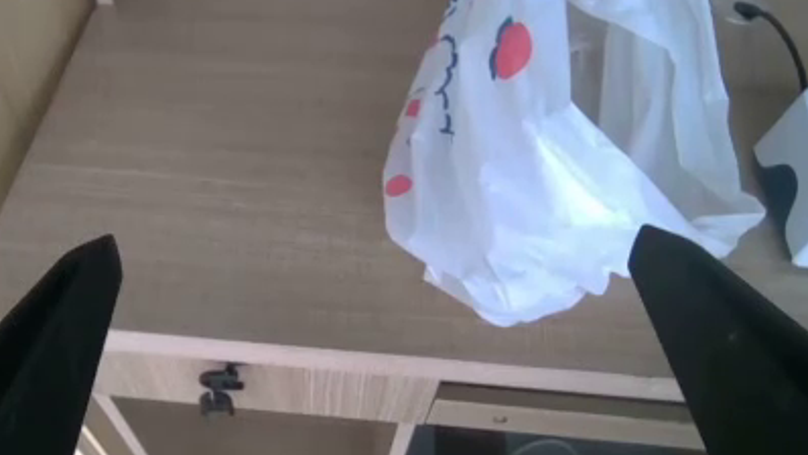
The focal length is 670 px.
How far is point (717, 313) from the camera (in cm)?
9.8
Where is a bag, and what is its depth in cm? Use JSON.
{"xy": [553, 128], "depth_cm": 30.2}
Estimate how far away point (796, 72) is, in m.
0.579
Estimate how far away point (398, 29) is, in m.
0.601
